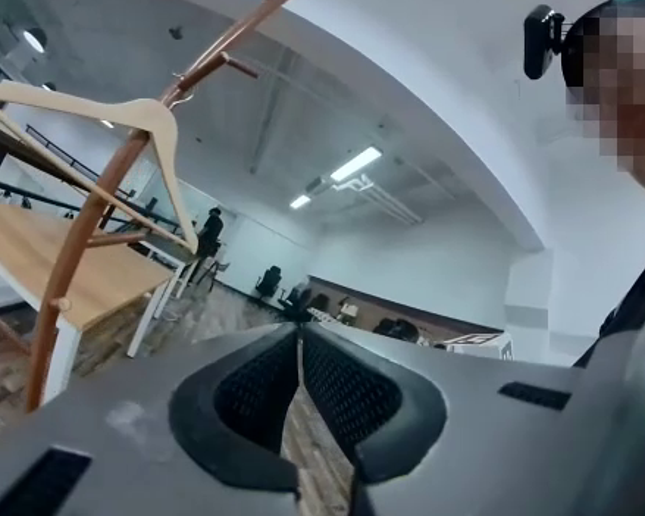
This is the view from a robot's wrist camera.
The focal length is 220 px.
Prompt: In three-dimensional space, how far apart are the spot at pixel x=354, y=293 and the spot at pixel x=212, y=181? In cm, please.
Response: ~420.4 centimetres

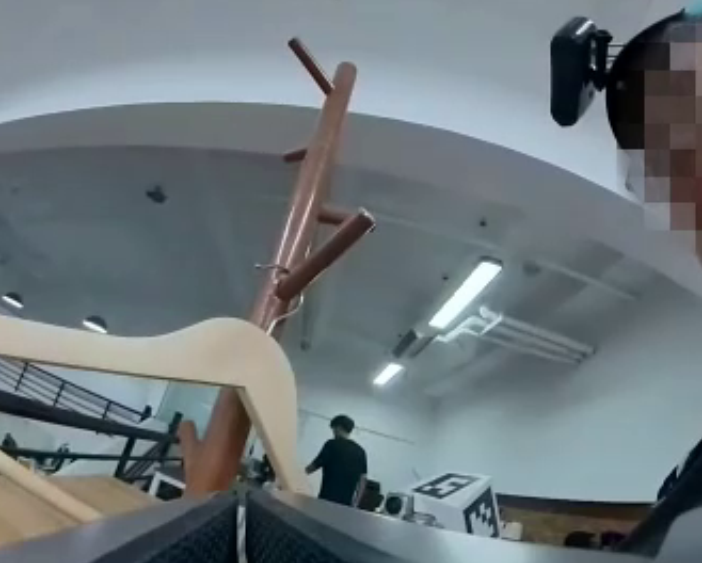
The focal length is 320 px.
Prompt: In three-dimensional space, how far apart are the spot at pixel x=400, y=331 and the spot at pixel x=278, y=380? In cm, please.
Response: ~473.4 centimetres

